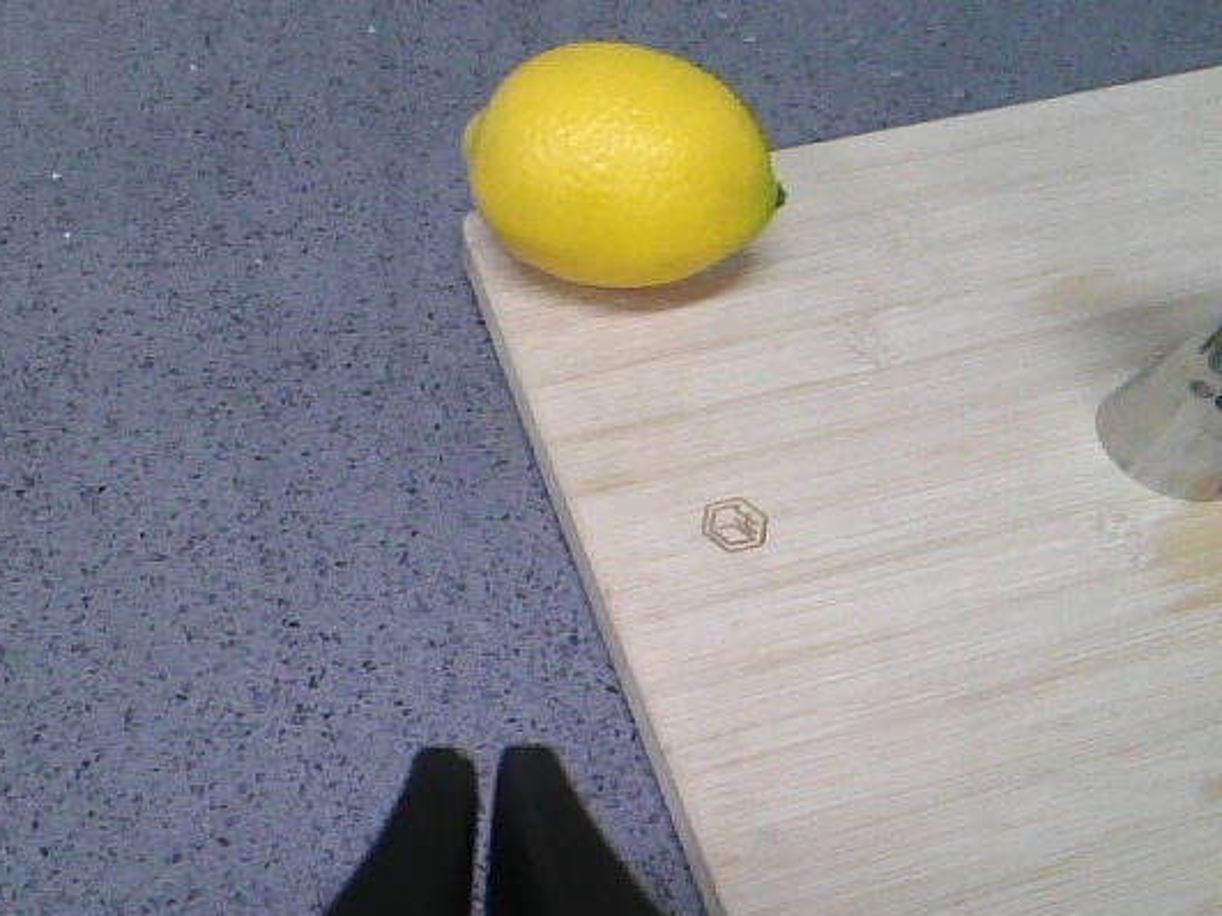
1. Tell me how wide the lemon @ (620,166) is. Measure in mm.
78 mm
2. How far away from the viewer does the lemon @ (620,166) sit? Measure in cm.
29.9 cm
